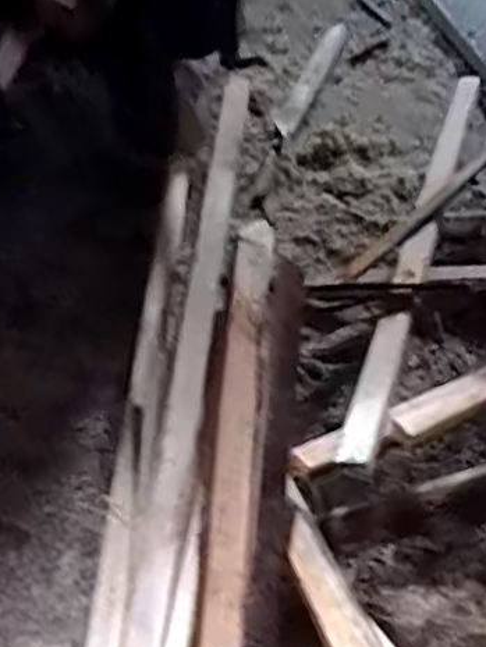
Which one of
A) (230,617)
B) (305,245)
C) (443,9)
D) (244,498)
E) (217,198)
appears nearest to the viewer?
(230,617)

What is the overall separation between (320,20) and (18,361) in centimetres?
52.2

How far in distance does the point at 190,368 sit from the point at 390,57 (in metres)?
0.52

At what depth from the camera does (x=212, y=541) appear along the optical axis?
0.40 metres

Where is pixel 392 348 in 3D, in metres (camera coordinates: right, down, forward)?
(0.084, 0.015, 0.465)

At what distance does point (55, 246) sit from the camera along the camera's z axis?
65.1cm

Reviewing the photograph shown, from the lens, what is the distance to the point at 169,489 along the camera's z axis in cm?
42.6

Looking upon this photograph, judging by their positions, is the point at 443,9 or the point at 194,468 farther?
the point at 443,9

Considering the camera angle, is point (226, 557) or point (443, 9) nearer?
point (226, 557)

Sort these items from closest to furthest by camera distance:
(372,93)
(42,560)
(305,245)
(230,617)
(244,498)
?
(230,617), (244,498), (42,560), (305,245), (372,93)

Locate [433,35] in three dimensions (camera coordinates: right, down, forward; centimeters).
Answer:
(19.3, -28.7, 87.9)

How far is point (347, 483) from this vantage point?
507 mm

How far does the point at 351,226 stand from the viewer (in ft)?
2.21

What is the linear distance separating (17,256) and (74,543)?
0.25 m

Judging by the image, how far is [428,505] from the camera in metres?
0.43

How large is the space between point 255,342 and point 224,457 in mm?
79

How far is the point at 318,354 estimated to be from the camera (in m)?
0.58

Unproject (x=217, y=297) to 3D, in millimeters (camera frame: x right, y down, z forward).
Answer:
(-15, -15, 507)

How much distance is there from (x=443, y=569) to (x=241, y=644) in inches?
6.11

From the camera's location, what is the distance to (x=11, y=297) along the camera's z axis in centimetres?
62.1

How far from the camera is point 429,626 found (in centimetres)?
44.1

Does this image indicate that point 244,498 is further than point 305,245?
No

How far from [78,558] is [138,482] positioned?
79 millimetres
